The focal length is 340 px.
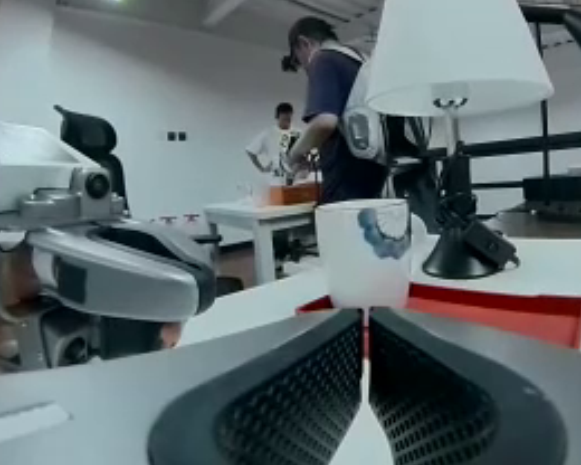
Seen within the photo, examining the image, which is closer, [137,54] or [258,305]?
[258,305]

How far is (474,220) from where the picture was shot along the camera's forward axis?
0.34 metres

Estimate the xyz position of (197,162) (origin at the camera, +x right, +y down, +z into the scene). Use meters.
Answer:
(-1.114, -0.797, 3.980)

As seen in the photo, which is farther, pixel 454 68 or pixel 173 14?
pixel 173 14

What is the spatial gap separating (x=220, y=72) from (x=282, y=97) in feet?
3.04

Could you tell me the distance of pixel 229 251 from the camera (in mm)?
4042

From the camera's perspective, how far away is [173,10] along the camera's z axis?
334.2cm

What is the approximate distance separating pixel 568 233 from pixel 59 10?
432.6cm

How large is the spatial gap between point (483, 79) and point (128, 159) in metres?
3.89

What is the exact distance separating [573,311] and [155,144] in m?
4.01

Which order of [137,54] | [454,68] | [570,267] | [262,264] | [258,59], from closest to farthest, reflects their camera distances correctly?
[454,68] < [570,267] < [262,264] < [137,54] < [258,59]

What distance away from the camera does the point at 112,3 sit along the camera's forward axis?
3.01m

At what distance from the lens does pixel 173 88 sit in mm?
3627

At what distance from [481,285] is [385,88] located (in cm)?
22.6

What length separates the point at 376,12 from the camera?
139.51 inches

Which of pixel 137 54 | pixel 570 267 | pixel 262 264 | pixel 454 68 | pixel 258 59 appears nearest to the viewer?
pixel 454 68

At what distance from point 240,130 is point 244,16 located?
1.50 meters

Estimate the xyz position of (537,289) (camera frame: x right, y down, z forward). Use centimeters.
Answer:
(22.5, 6.5, 27.0)

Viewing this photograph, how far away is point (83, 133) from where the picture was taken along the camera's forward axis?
1.24m

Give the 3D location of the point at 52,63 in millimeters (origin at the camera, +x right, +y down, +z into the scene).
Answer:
(-2505, -1528, 2915)

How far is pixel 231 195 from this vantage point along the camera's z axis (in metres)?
4.29

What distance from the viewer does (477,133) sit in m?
4.36

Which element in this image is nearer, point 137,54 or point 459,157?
point 459,157
